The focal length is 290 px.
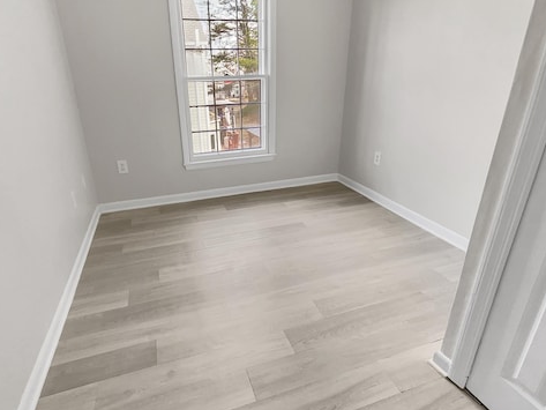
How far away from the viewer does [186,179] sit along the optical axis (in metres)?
2.89

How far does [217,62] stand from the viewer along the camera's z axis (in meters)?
2.64

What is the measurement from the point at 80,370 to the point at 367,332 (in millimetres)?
1394

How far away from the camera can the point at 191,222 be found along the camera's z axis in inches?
101

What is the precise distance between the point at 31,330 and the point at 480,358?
6.04 feet

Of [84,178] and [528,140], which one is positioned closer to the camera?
[528,140]

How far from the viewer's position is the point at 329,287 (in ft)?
6.18

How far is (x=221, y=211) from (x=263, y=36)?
1749mm

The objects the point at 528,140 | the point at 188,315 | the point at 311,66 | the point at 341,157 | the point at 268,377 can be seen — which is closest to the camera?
the point at 528,140

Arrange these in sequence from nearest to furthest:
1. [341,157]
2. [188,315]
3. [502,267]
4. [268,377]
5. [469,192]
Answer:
[502,267]
[268,377]
[188,315]
[469,192]
[341,157]

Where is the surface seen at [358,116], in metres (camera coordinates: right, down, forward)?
(0.87, -0.95, 3.08)

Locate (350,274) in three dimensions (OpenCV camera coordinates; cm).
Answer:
(49, 44, 200)

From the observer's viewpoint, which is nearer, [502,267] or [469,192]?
[502,267]

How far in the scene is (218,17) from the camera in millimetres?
2494

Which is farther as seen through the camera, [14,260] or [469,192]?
[469,192]

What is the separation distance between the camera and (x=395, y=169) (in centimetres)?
278

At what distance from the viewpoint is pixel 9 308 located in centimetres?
103

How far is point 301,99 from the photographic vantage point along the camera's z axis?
3017mm

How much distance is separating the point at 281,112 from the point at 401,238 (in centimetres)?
164

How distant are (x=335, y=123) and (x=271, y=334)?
2478mm

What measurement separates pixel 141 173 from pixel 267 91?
59.3 inches

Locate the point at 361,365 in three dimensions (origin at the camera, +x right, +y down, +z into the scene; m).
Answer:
(0.39, 0.72, 1.42)

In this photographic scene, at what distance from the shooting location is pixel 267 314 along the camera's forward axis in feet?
5.44
